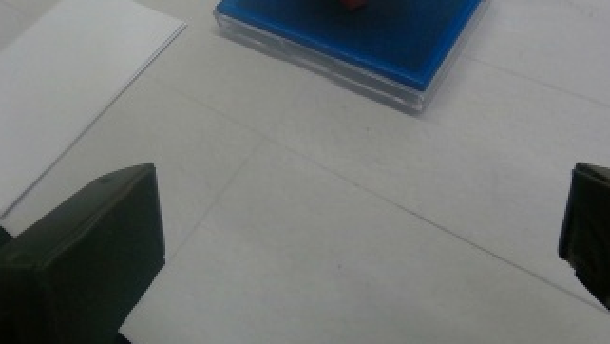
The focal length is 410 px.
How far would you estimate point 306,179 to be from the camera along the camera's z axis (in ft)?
0.646

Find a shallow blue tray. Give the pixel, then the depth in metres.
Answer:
[367,6], 0.220 metres

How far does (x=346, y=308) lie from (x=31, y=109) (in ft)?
0.716

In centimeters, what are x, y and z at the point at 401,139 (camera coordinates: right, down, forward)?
(4.7, -1.6, 19.8)

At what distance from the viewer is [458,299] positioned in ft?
0.532

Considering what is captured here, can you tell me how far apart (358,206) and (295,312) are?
0.173 feet

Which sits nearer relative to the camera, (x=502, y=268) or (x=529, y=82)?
(x=502, y=268)

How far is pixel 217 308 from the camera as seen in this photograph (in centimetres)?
17.7

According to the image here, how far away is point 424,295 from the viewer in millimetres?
165

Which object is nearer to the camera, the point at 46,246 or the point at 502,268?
the point at 46,246

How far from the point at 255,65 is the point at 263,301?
130mm

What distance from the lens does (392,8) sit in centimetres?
21.7

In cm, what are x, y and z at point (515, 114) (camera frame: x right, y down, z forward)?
(10.2, -2.7, 19.3)

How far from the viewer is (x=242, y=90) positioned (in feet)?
0.751

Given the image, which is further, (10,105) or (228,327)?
(10,105)

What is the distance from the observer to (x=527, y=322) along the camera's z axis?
0.507 feet

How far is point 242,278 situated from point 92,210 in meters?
0.116

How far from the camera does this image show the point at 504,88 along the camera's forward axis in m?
0.201
